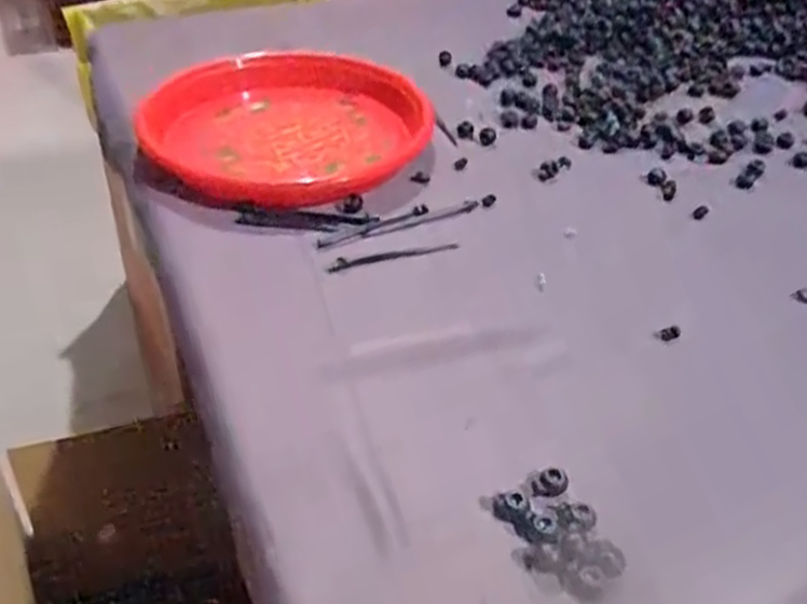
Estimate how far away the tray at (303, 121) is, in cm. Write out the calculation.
Edges: (134, 130), (434, 130)
Actual size ≈ 26.6 cm
Size in pixels = 434 - 134 = 300 px
Focal length ≈ 820 px
Depth = focal length * actual size / size in pixels = 820 * 26.6 / 300 = 72.7 cm
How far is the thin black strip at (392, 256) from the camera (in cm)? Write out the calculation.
Edges: (325, 270), (458, 244)
Actual size ≈ 10.2 cm
Size in pixels = sqrt((458 - 325)^2 + (270 - 244)^2) = 136 px
Depth = focal length * actual size / size in pixels = 820 * 10.2 / 136 = 61.5 cm
